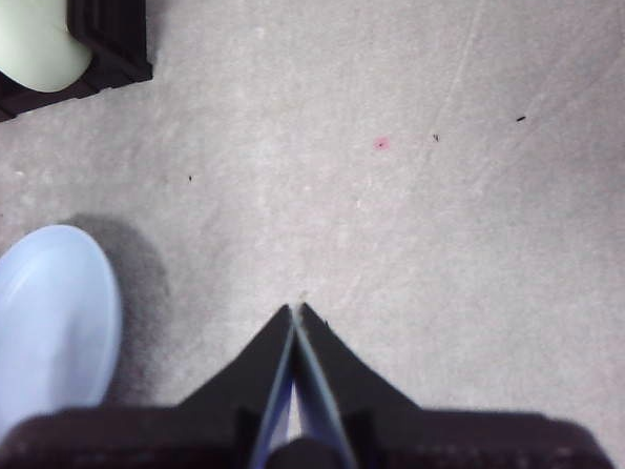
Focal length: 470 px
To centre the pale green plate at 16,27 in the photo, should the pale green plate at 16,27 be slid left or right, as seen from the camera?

right

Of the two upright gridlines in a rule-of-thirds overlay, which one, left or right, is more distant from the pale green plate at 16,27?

right

